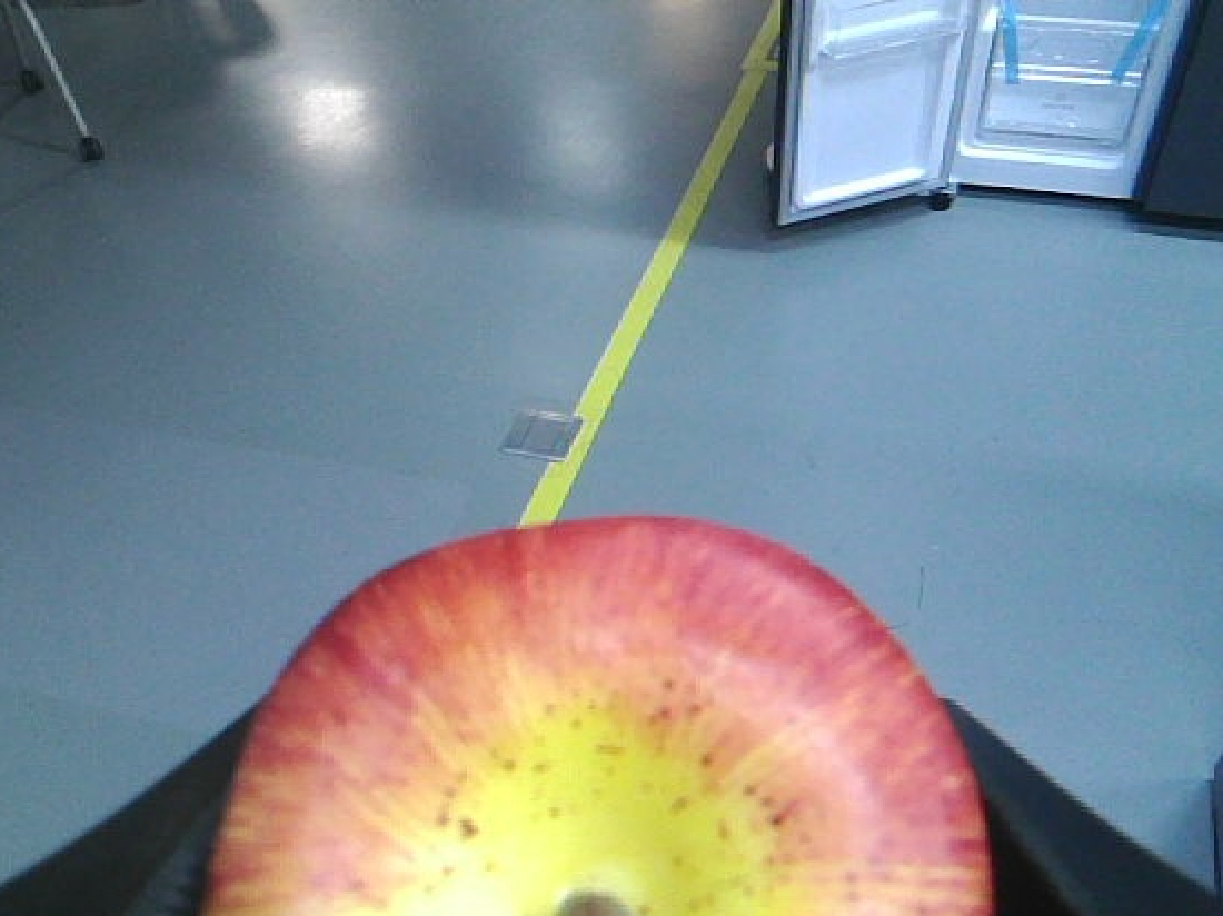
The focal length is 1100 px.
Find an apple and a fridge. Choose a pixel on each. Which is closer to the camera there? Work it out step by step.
Apple: pixel (601, 790), depth ≈ 8.7 cm
Fridge: pixel (908, 98), depth ≈ 212.2 cm
Depths: 8.7 < 212.2
Answer: apple
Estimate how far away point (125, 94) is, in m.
3.00
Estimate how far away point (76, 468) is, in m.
1.93
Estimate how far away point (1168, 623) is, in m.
1.54
